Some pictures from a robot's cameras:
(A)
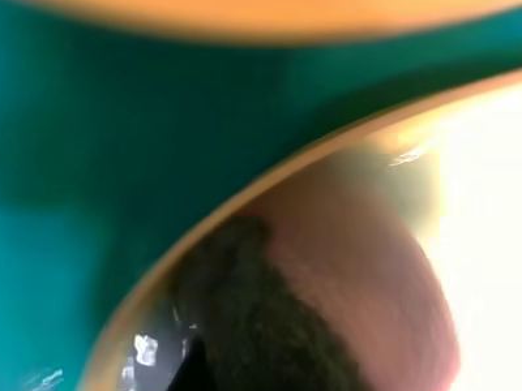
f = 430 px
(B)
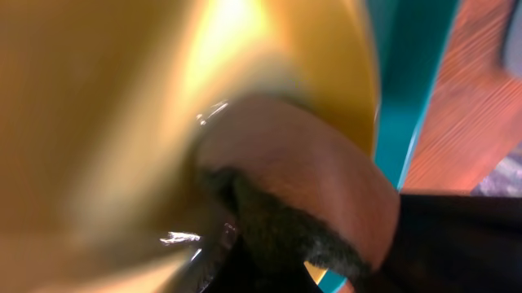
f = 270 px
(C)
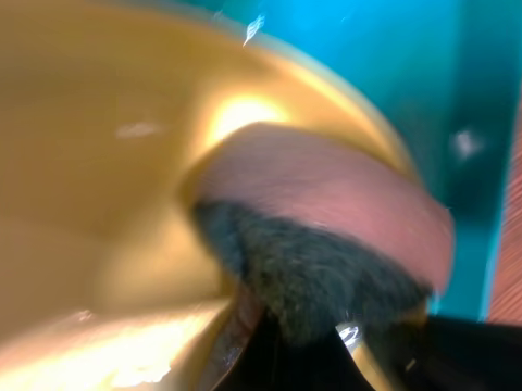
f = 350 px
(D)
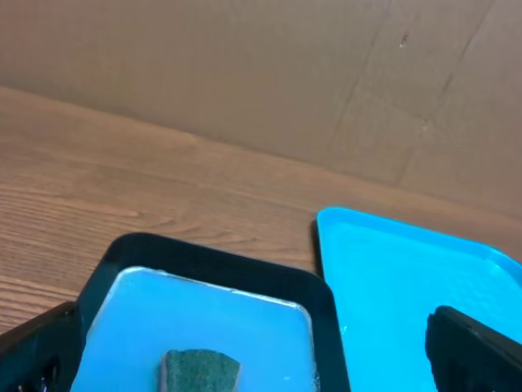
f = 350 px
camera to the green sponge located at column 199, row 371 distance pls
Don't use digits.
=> nine inches
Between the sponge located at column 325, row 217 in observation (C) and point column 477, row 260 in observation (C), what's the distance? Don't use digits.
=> three inches
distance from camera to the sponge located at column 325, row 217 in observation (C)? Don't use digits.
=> four inches
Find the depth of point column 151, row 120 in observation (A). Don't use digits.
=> three inches
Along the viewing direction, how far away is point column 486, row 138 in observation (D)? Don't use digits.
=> twenty-four inches
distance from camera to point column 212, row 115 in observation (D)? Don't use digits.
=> twenty-four inches
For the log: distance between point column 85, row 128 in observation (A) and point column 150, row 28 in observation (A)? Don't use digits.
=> one inch
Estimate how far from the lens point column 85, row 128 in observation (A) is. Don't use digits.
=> three inches
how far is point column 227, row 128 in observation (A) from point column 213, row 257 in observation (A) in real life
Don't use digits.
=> one inch
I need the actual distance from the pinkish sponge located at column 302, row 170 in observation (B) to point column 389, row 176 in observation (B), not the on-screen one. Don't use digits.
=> four inches
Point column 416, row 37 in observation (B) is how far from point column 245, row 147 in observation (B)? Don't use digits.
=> three inches
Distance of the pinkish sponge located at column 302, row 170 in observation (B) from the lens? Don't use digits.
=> three inches
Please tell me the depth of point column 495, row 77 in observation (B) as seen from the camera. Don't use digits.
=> eight inches
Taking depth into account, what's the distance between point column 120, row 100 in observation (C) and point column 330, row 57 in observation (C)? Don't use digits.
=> two inches
